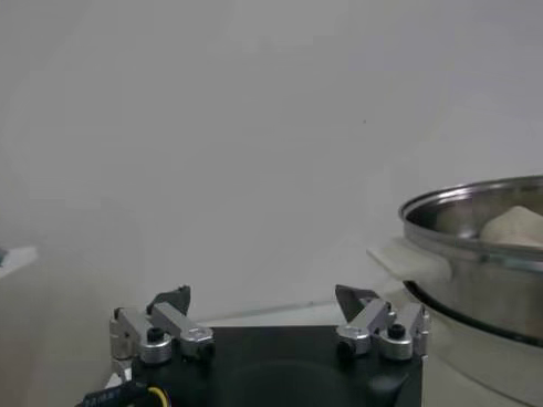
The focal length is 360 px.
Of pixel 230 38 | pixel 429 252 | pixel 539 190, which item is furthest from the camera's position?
pixel 230 38

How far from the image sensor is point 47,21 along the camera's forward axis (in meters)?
0.575

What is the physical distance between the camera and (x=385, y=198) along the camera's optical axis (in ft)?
2.212

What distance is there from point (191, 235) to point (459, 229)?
42.7cm

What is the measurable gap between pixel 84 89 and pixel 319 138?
0.413 m

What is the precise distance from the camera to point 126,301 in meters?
0.675

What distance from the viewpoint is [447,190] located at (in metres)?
0.477

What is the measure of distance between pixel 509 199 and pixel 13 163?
2.543 feet

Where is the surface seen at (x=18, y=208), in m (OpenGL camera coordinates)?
(-0.463, -0.009, -0.627)

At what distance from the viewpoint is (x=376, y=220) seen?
2.233 feet

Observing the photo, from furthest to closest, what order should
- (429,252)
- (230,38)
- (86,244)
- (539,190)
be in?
(86,244) > (230,38) > (539,190) > (429,252)

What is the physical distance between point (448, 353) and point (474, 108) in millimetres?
479

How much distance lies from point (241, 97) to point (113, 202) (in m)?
0.296

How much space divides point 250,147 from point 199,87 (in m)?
0.133

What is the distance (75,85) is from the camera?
0.597 meters

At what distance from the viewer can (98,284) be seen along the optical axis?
0.665 metres

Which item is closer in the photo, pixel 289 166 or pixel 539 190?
pixel 539 190

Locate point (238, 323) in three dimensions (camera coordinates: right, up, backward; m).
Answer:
(-0.062, -0.219, -0.659)

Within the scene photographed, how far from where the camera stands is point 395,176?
0.668 meters

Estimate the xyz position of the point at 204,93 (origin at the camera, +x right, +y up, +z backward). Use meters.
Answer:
(-0.116, 0.188, -0.616)

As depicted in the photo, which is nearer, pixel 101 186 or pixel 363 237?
pixel 101 186

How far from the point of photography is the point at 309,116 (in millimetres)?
637
